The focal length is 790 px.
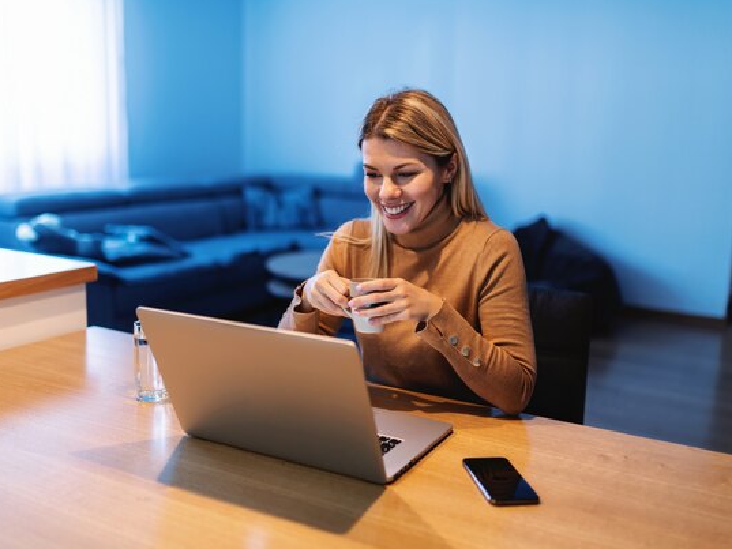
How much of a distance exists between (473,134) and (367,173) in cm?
414

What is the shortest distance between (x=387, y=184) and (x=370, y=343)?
0.32m

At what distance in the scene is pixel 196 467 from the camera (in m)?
1.07

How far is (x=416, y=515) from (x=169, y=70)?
5.29 m

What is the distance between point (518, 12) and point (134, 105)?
2.67 m

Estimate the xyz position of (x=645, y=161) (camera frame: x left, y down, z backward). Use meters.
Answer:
(-1.73, -0.70, -4.91)

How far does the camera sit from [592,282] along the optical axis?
15.0 ft

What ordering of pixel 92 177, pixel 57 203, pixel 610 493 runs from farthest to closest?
pixel 92 177, pixel 57 203, pixel 610 493

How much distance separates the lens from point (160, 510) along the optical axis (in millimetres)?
953

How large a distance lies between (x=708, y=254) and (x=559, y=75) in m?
1.45

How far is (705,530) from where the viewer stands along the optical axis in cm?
94

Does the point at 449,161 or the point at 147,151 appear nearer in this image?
the point at 449,161

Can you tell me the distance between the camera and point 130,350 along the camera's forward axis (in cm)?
157

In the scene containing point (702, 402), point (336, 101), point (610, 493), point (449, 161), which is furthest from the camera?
point (336, 101)

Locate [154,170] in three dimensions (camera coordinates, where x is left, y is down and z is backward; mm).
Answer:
(1542, -756, -5720)

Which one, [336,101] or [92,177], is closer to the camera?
[92,177]

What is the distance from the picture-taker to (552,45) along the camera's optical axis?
5080mm

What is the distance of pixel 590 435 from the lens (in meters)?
1.23

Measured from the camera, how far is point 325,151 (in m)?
6.17

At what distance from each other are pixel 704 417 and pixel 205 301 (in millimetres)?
2597

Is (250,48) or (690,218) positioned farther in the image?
(250,48)

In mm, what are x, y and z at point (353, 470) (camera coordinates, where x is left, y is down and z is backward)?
(16, 260, -1043)

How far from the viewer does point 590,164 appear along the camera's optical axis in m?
5.07
